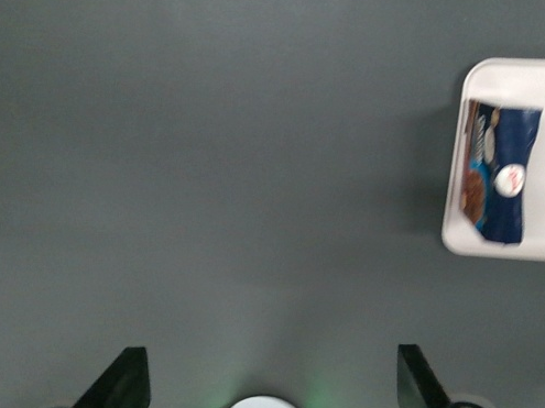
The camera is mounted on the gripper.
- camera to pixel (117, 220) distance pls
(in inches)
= 24.0
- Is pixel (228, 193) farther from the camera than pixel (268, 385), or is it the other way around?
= pixel (268, 385)
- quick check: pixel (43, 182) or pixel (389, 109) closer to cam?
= pixel (389, 109)
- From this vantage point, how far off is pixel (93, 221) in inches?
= 24.3
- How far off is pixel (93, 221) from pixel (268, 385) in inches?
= 14.1
